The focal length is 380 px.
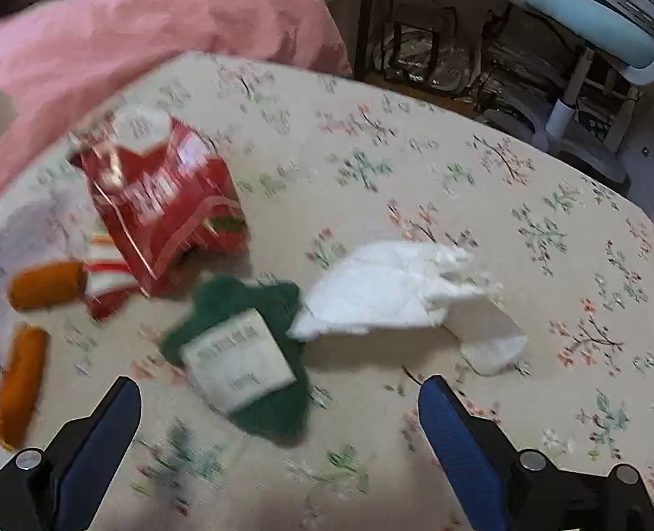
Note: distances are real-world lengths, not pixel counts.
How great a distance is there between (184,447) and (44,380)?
0.079 meters

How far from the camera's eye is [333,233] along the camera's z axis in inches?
8.18

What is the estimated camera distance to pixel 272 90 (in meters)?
0.289

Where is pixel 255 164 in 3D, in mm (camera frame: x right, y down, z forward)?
(-44, -65, 235)

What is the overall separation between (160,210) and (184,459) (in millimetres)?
127

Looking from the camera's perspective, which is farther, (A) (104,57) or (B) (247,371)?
(A) (104,57)

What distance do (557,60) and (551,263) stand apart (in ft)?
4.304

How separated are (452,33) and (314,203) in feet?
4.019

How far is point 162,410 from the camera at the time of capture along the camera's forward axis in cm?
14.2

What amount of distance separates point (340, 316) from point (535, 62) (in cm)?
135.0

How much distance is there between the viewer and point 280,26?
1.473 feet

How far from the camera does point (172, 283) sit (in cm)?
17.4

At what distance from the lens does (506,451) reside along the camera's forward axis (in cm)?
7.7

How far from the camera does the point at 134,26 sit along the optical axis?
0.312m

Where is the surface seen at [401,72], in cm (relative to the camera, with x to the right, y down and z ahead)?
(26.8, -64.8, 115.6)

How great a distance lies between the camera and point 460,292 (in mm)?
140

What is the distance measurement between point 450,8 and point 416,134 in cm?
131.6

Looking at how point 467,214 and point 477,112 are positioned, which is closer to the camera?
point 467,214

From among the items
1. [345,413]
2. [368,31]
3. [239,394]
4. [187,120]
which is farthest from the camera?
[368,31]

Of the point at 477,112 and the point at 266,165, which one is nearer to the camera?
the point at 266,165

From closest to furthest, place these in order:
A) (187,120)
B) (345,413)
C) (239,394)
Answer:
(239,394) < (345,413) < (187,120)

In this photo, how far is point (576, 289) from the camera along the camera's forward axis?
0.201 m

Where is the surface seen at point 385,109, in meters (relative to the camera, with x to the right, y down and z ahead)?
(0.049, -0.124, 0.284)
